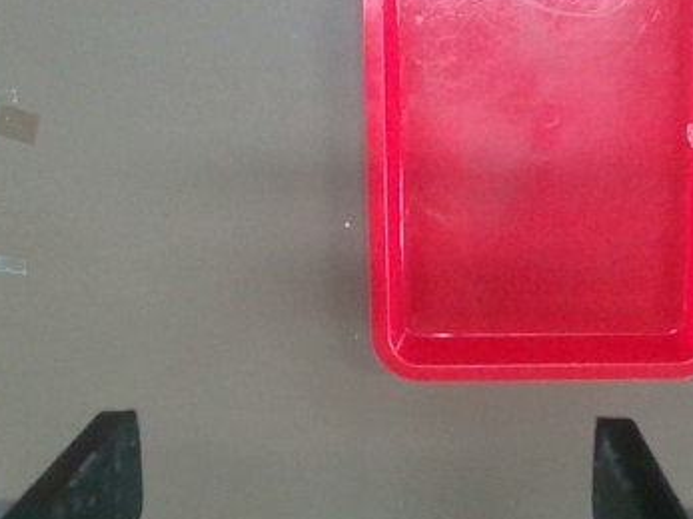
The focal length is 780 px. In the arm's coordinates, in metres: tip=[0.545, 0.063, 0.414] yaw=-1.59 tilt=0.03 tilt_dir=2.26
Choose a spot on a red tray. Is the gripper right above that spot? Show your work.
Red tray: at (552, 60)
Where the gripper would land: (419, 156)
Gap right in the image ~ 0.098 m
Gap up in the image ~ 0.070 m
Image right, in the arm's axes = (cos(yaw), sin(yaw)) = (cos(-1.59), sin(-1.59)) = (-0.019, -1.000)
Image up, in the arm's axes = (-sin(yaw), cos(yaw)) = (1.000, -0.019)
Move = gap right * image right + gap up * image up = 0.098 * (-0.019, -1.000) + 0.070 * (1.000, -0.019) = (0.068, -0.099) m
New position = tip + move = (0.545, 0.063) + (0.068, -0.099) = (0.613, -0.036) m
Distance to move = sqrt(0.068**2 + (-0.099)**2) = 0.120 m
Lined up (within 0.02 m)? 0.120 >= 0.02, so no
